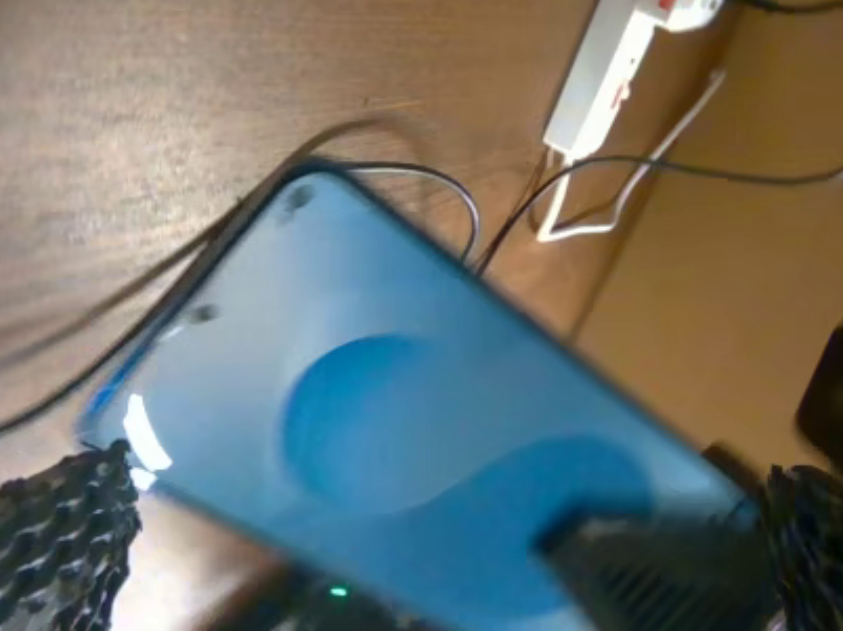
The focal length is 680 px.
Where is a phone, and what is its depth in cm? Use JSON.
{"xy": [349, 407], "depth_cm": 14.1}
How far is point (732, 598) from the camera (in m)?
0.169
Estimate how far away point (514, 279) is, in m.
0.591
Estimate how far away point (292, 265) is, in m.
0.128
